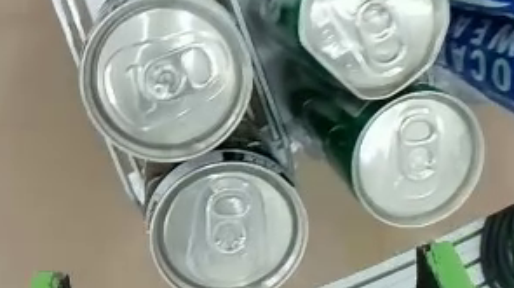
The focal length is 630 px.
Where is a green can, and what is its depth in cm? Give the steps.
Position in the image: (406, 152)
Opposite edges: (371, 214), (387, 99)
Span in pixels = sqrt((387 - 371)^2 + (214 - 99)^2) = 116 px
Real span ≈ 4.1 cm
Distance = focal length * real span / span in pixels = 630 * 4.1 / 116 = 22.3 cm
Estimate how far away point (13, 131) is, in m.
0.33
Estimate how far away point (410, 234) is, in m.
0.39
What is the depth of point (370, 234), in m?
0.38
